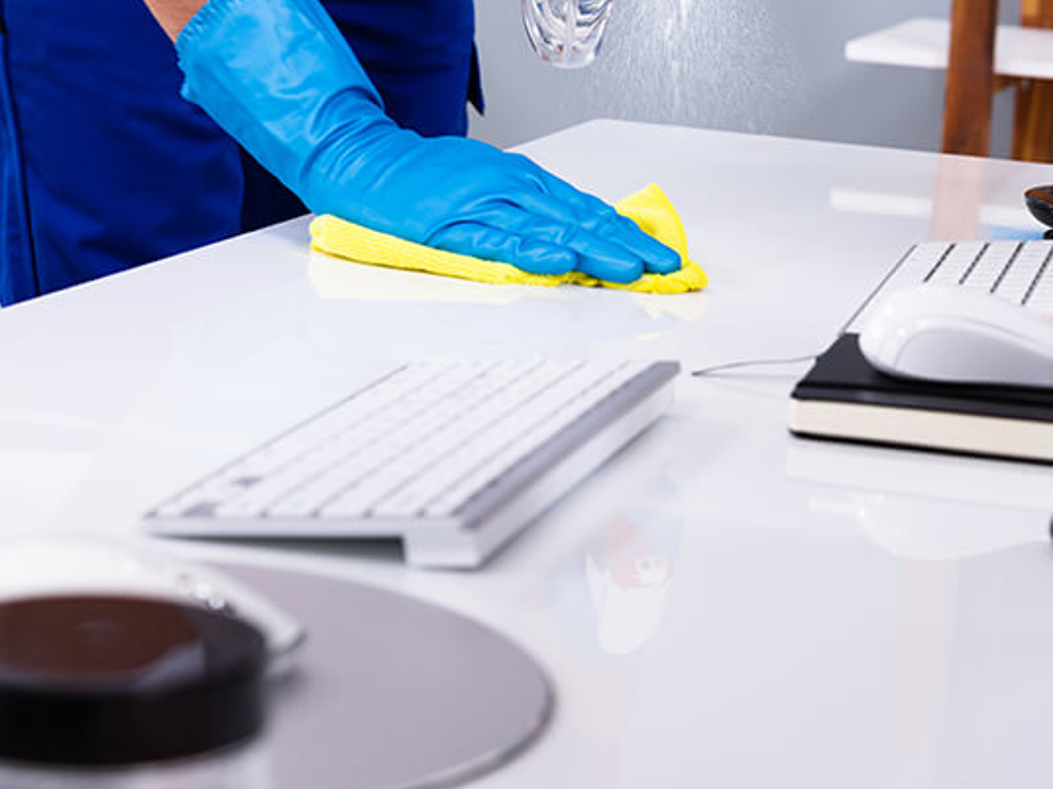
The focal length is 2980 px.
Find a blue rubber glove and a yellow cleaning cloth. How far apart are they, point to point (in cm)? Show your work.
Blue rubber glove: at (378, 157), depth ~ 158.9 cm
Yellow cleaning cloth: at (505, 273), depth ~ 153.0 cm
Offset across the image ~ 9.1 cm
Depth offset = 158.9 - 153.0 = 5.9 cm
Total distance = sqrt(offset across the image**2 + depth offset**2) = sqrt(9.1**2 + 5.9**2) = 10.8 cm
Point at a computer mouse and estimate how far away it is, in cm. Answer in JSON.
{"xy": [105, 579], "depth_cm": 81.2}
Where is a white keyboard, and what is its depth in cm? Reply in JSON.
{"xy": [433, 456], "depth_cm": 110.2}
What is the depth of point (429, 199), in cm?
156.4
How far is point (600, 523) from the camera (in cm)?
111.3
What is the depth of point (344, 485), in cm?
107.0
